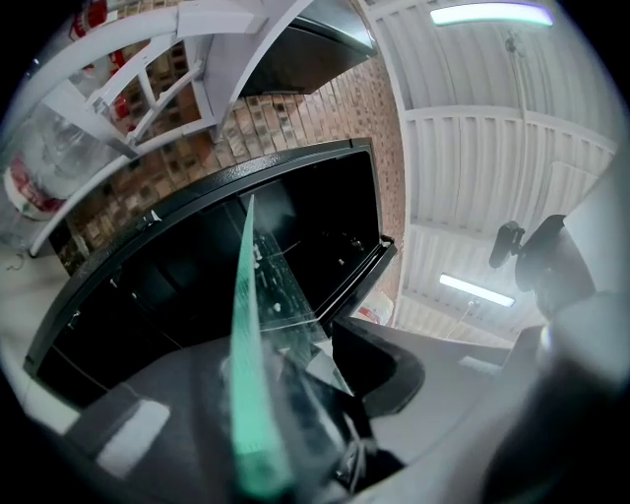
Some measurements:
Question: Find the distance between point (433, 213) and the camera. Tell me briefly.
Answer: Around 181.0 centimetres.

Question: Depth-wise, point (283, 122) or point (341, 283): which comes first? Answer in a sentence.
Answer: The closer one is point (341, 283).

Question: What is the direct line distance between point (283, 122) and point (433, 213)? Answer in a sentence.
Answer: I'd say 225.1 centimetres.

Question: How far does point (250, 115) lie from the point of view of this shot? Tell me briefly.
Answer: Maybe 43.5 centimetres.

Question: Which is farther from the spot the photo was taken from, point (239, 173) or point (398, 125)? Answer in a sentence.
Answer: Point (398, 125) is deeper.

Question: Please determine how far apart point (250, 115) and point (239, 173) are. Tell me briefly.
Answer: roughly 51.5 centimetres

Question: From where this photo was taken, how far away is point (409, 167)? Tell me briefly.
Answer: About 150.2 centimetres.

